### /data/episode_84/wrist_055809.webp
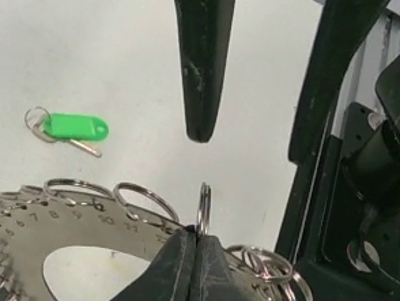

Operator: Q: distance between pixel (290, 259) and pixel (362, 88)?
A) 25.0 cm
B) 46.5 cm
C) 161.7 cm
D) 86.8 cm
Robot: A)
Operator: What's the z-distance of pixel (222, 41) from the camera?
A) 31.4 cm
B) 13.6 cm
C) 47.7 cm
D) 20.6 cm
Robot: B)
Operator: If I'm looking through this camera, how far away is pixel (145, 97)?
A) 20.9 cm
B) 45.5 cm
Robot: B)
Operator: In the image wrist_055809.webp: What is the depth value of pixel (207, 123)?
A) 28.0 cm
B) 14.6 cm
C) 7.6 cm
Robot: B)
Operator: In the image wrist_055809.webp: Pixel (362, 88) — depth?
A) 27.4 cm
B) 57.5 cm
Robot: B)
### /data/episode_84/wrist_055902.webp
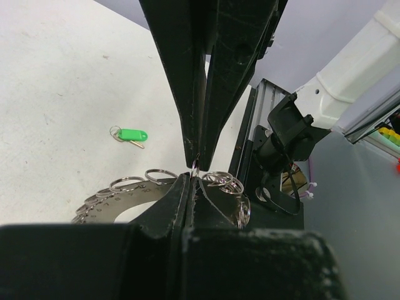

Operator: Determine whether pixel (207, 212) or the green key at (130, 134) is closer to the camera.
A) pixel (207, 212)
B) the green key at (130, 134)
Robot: A)
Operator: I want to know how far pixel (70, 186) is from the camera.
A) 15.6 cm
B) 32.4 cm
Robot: B)
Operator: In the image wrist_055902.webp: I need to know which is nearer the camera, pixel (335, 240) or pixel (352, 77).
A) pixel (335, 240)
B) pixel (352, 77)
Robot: B)
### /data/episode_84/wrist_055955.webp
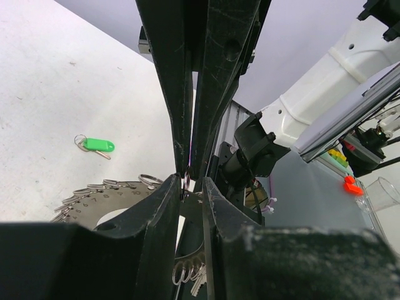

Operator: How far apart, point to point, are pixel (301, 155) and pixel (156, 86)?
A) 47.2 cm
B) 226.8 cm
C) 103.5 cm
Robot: A)
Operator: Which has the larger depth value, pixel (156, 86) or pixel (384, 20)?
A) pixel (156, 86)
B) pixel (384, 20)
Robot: A)
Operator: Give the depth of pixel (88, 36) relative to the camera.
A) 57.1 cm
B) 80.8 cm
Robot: A)
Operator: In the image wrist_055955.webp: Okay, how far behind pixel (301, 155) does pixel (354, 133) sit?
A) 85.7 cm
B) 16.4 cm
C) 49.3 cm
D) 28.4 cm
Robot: C)
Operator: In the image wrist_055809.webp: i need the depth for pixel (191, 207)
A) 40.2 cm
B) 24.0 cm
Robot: A)
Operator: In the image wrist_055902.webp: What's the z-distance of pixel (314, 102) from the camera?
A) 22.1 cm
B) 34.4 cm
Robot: B)
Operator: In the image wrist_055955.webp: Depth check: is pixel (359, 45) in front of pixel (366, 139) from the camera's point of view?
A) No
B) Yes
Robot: B)
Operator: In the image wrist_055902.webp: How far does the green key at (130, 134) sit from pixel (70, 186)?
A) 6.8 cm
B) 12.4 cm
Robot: B)
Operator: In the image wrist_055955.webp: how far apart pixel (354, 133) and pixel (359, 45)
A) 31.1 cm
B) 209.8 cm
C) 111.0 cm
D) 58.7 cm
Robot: C)
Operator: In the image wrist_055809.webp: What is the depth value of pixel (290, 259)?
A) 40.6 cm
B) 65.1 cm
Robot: A)
